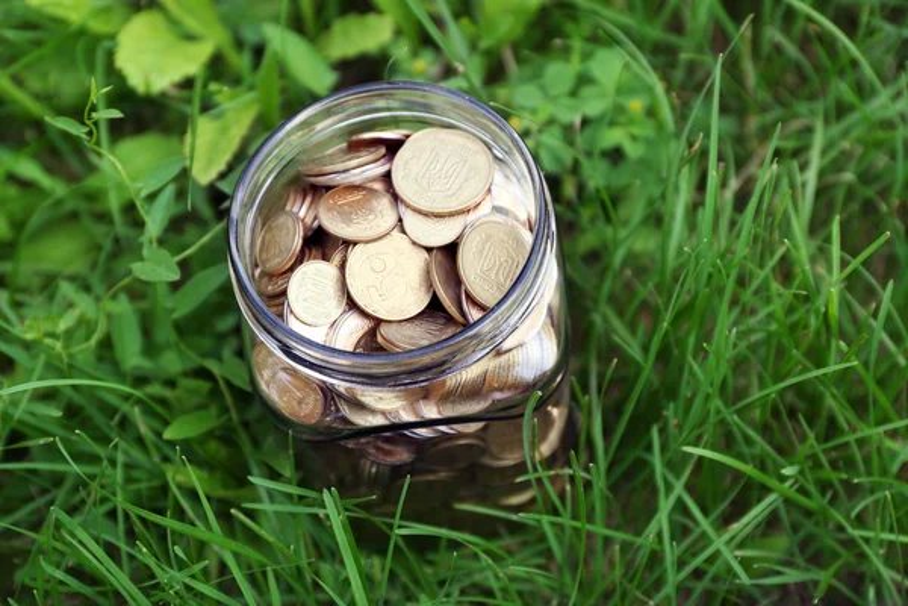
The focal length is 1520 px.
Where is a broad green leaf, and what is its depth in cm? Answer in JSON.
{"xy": [158, 53], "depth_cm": 45.7}
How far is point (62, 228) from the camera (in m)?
0.464
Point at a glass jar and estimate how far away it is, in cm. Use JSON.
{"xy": [432, 370], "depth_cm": 33.6}
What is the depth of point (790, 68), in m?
0.480
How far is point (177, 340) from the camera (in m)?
0.418
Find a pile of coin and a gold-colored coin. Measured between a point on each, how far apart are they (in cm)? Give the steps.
Pile of coin: at (401, 273), depth ≈ 35.4 cm
Gold-colored coin: at (442, 171), depth ≈ 36.2 cm
Gap across the image ≈ 2.6 cm
Depth gap = 36.2 - 35.4 = 0.8 cm
Straight-line distance = √(gap across the image² + depth gap²) = √(2.6² + 0.8²) = 2.7 cm
